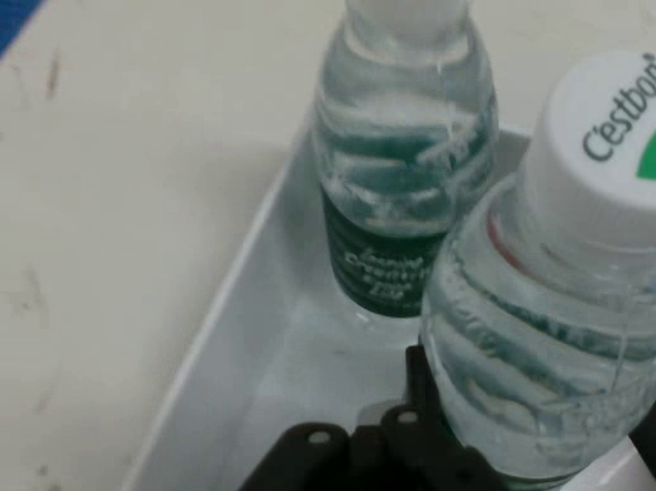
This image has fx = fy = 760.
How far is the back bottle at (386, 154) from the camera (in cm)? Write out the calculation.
Actual span ~ 5.4 cm
Edge pixels: (317, 154), (493, 154)
Apparent span = 493 - 317 = 176 px
Distance from the camera = focal length * actual span / apparent span = 760 * 5.4 / 176 = 23.3 cm
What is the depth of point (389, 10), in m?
0.189
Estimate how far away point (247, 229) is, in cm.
36.4
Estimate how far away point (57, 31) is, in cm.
41.7
